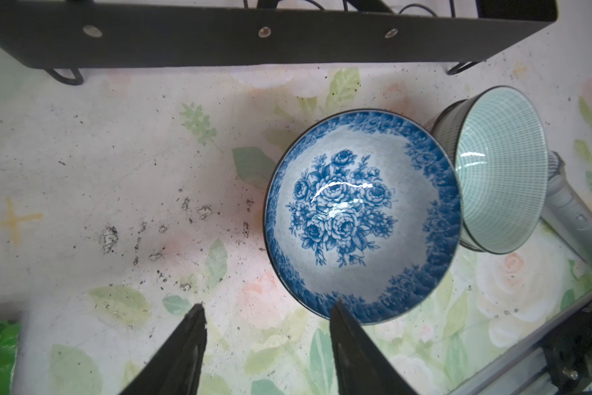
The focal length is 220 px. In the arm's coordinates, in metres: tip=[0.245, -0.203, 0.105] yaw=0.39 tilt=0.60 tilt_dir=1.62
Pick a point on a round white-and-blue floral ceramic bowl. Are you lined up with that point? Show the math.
Round white-and-blue floral ceramic bowl: pixel (363, 216)
Where the gripper would land, going straight down: (242, 268)
Gap right in the image ≈ 0.091 m
Gap up in the image ≈ 0.039 m
Image right, in the arm's axes = (cos(yaw), sin(yaw)) = (cos(0.39), sin(0.39)) = (0.925, 0.380)
Image up, in the arm's axes = (-sin(yaw), cos(yaw)) = (-0.380, 0.925)
Move = gap right · image right + gap up · image up = 0.091 · (0.925, 0.380) + 0.039 · (-0.380, 0.925) = (0.069, 0.071) m
Goal = tip + move = (0.245, -0.203) + (0.069, 0.071) = (0.314, -0.132) m
Length of the move = √(0.069² + 0.071²) = 0.099 m
Lined up (within 0.02 m)? 0.099 ≥ 0.02, so no
